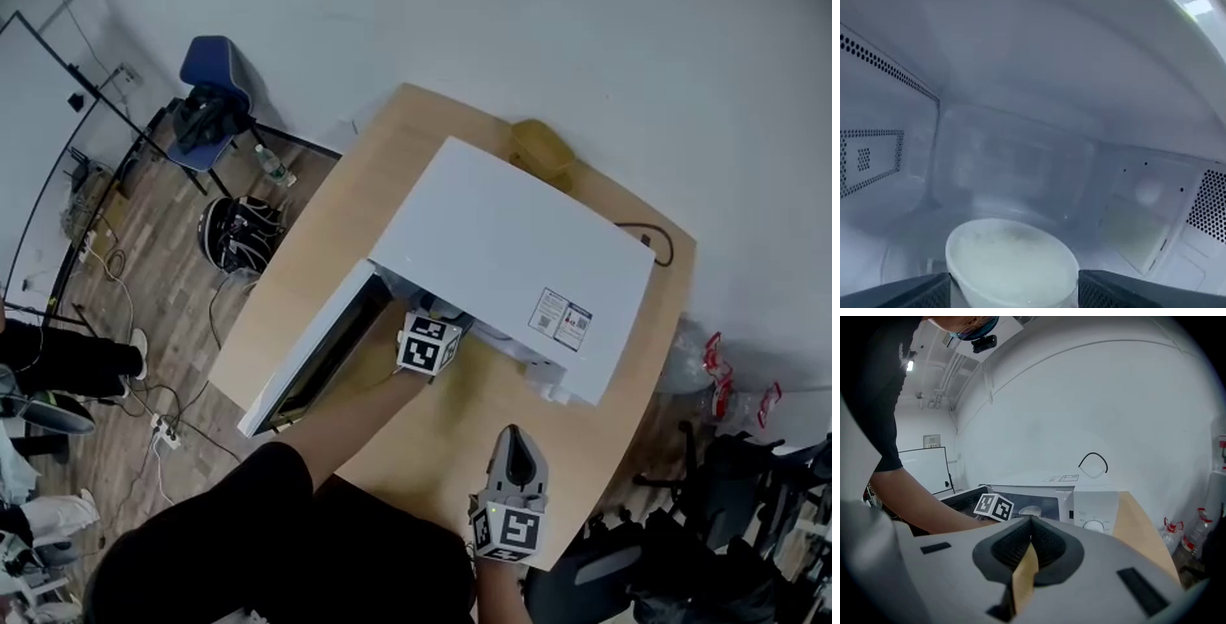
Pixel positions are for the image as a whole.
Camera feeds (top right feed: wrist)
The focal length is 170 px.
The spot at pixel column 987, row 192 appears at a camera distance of 28.0cm.
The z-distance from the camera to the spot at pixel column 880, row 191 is 13.4cm.
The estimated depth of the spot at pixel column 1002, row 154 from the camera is 28.6cm.
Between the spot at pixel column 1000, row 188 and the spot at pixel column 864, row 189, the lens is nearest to the spot at pixel column 864, row 189.
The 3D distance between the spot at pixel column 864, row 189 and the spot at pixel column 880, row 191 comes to 2.6cm.
